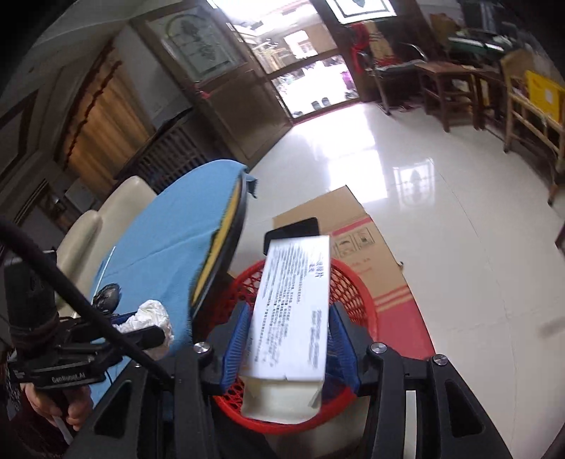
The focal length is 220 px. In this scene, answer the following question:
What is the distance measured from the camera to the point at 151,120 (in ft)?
7.23

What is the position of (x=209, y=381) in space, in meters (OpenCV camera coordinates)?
(-0.027, 0.046, 0.062)

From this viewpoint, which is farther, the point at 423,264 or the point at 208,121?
the point at 208,121

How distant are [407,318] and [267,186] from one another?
1548 millimetres

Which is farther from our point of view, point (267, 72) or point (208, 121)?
point (267, 72)

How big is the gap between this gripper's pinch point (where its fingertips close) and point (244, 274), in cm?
20.9

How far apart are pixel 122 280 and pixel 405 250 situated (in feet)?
3.40

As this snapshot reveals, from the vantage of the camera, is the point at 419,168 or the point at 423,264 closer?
the point at 423,264

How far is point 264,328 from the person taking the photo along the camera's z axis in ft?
0.37

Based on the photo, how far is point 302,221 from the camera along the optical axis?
534 mm

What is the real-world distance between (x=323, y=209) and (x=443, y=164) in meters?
1.03

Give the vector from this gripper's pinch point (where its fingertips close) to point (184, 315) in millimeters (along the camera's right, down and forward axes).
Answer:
(-138, 54, 132)

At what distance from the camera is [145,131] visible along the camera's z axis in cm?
231.8

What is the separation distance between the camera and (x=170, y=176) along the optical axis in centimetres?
225.4

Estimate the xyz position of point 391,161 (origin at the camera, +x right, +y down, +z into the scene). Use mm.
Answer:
(673, -556, 1191)

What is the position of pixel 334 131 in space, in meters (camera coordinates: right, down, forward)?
(0.461, -1.107, 1.800)

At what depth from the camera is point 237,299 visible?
32.9 centimetres

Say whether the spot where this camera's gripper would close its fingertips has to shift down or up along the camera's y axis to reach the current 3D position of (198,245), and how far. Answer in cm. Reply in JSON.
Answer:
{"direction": "up", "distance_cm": 4.2}

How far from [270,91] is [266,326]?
2.63 meters

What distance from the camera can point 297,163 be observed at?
170.1 centimetres

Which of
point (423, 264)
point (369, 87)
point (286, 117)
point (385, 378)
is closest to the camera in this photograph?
point (385, 378)

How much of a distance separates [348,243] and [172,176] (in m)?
2.50

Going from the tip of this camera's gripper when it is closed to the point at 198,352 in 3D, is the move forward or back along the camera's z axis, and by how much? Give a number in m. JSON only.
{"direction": "back", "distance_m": 0.058}

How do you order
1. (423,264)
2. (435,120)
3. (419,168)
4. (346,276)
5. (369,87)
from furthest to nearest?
(369,87) > (435,120) > (419,168) > (423,264) > (346,276)

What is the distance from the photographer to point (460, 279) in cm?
62.6

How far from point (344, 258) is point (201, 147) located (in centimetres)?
211.4

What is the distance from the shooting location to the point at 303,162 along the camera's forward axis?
166.3cm
